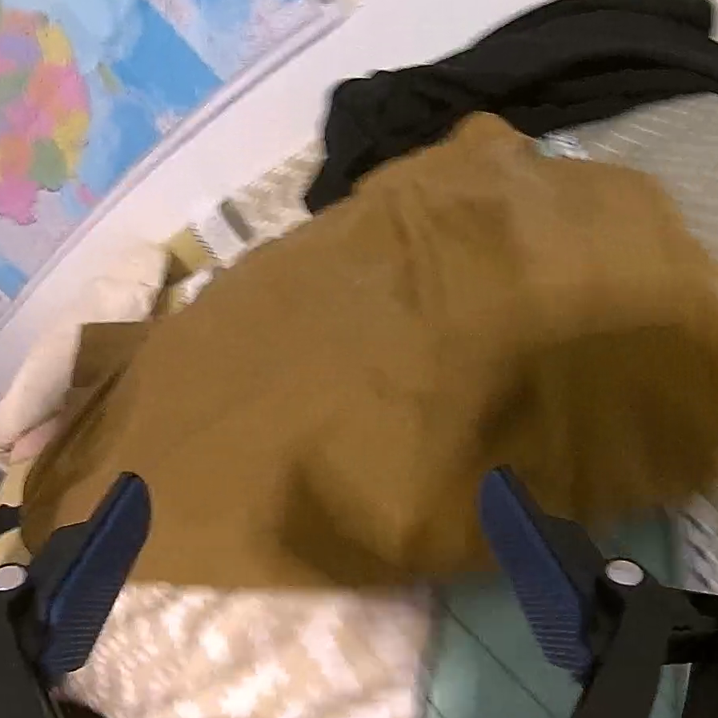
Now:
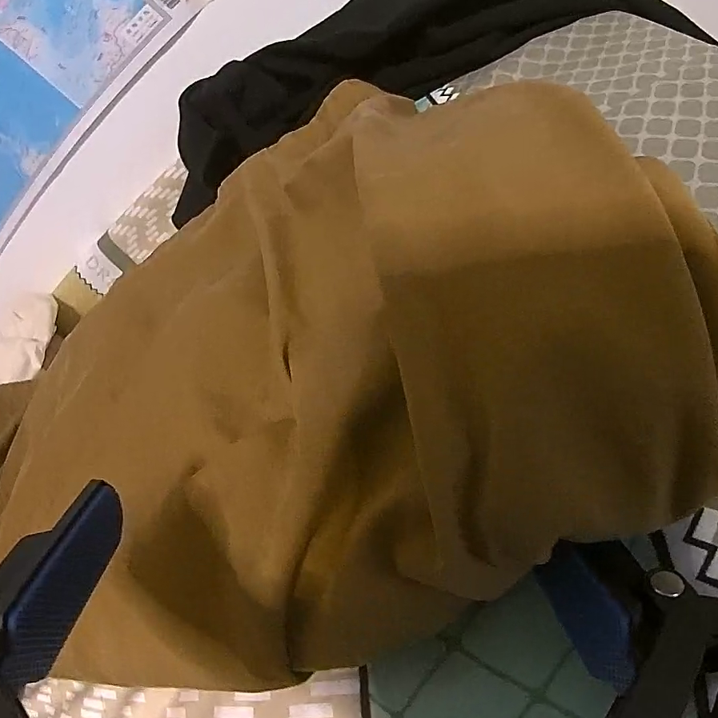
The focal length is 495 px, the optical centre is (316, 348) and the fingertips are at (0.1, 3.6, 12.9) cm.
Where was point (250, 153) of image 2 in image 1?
[387, 158]
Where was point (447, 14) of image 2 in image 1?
[577, 71]
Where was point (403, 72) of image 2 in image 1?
[532, 114]
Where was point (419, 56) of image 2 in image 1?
[547, 103]
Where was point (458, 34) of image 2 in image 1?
[582, 91]
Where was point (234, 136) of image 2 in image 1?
[378, 142]
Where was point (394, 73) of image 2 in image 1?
[524, 113]
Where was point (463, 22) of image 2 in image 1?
[588, 81]
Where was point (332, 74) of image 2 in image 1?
[471, 104]
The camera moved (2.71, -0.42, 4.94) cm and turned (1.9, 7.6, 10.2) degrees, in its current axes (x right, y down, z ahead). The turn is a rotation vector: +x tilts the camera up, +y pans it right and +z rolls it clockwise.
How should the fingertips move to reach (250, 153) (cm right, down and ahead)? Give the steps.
In image 1: (387, 158)
Lens distortion: too large to triangulate
Depth by eye ≈ 30.8 cm
Right of the camera ≈ -4.3 cm
Down from the camera ≈ -13.0 cm
Offset = (right, down, depth) - fingertips = (-4.3, -13.0, 30.8) - (0.1, 3.6, 12.9) = (-4.4, -16.6, 17.9) cm
Would closing now pinch that exact spot? no
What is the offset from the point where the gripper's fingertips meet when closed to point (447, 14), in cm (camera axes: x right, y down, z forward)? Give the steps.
In image 1: (577, 71)
Lens distortion: too large to triangulate
Depth by eye ≈ 23.4 cm
Right of the camera ≈ 7.7 cm
Down from the camera ≈ -19.6 cm
Offset = (right, down, depth) - fingertips = (7.7, -19.6, 23.4) - (0.1, 3.6, 12.9) = (7.6, -23.2, 10.5) cm
Would closing now pinch that exact spot? no
